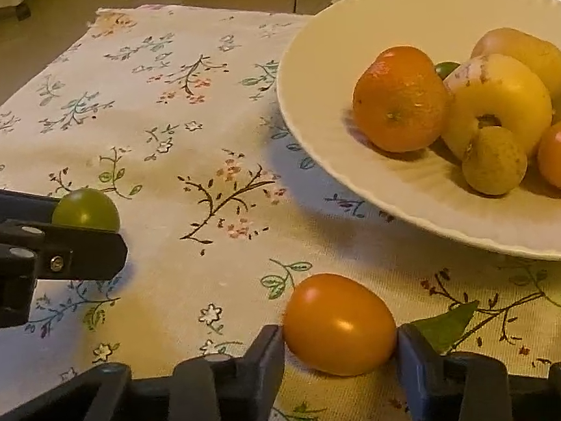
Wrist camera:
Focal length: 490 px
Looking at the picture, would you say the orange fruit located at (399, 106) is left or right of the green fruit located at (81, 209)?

right

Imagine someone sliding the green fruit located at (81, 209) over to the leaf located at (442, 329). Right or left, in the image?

right

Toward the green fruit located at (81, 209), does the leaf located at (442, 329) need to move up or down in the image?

up

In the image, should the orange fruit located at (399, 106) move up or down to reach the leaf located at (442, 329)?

down

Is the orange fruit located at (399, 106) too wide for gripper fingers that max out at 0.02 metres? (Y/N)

Y

